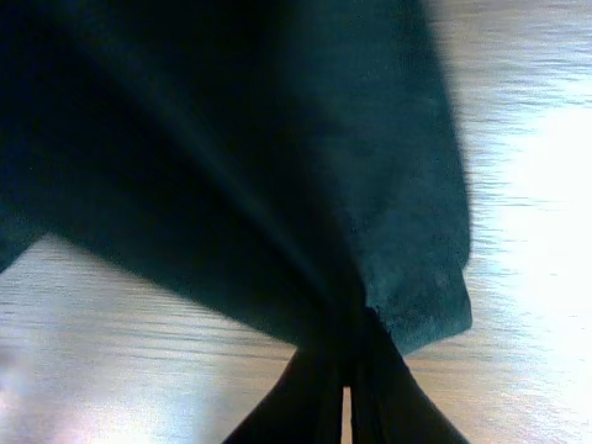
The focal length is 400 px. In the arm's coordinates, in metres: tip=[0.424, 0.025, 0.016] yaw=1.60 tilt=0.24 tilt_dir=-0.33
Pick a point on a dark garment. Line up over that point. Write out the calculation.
Dark garment: at (215, 136)
Where the gripper would land: (354, 283)
Offset right in the picture ~ -0.031 m
Offset up in the picture ~ 0.047 m
Picture right, in the arm's axes = (cos(yaw), sin(yaw)) = (cos(1.60), sin(1.60)) = (-0.029, 1.000)
Picture up, in the arm's axes = (-sin(yaw), cos(yaw)) = (-1.000, -0.029)
Move = offset right * picture right + offset up * picture up = -0.031 * (-0.029, 1.000) + 0.047 * (-1.000, -0.029) = (-0.046, -0.032) m
New position = tip + move = (0.424, 0.025) + (-0.046, -0.032) = (0.378, -0.007) m
Length of the move = sqrt((-0.046)**2 + (-0.032)**2) = 0.056 m
Lined up to begin with (within 0.02 m)? 0.056 >= 0.02, so no
